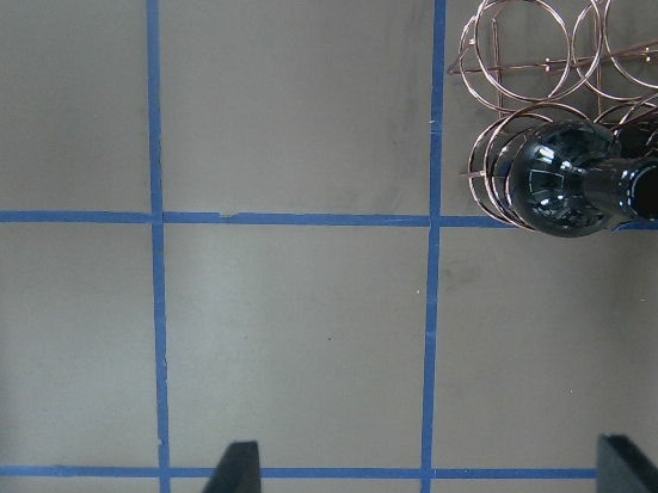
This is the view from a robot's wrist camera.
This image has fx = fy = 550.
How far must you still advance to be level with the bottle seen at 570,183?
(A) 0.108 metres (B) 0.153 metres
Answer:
(B) 0.153 metres
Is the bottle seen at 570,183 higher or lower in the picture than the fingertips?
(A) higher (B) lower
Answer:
(A) higher
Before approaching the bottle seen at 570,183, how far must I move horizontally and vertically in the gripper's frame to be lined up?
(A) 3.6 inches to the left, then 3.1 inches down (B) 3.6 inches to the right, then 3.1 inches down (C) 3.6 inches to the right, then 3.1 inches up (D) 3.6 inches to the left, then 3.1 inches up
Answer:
(C) 3.6 inches to the right, then 3.1 inches up
